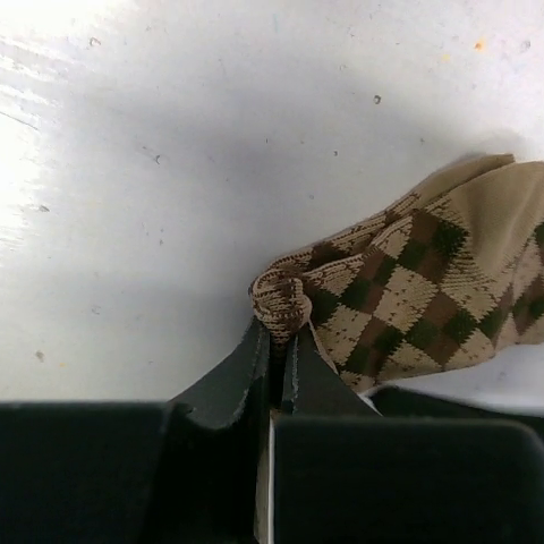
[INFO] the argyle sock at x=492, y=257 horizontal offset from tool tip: right: 7.5 cm
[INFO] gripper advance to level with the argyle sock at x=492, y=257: 2.8 cm
